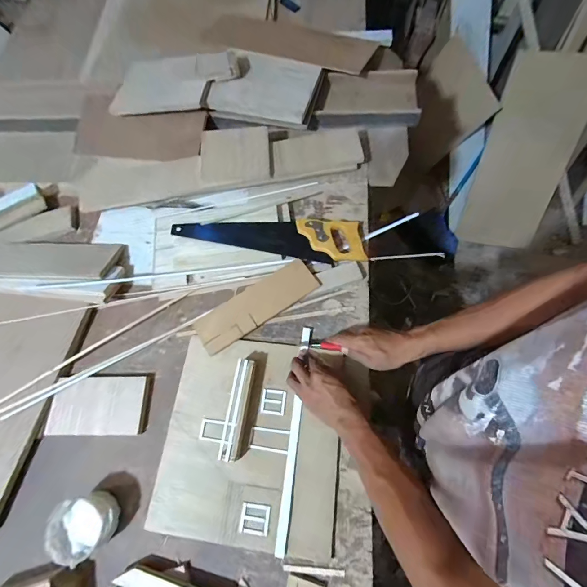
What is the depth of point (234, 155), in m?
0.715
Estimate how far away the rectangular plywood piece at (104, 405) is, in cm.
58.3
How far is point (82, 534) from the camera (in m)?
0.469
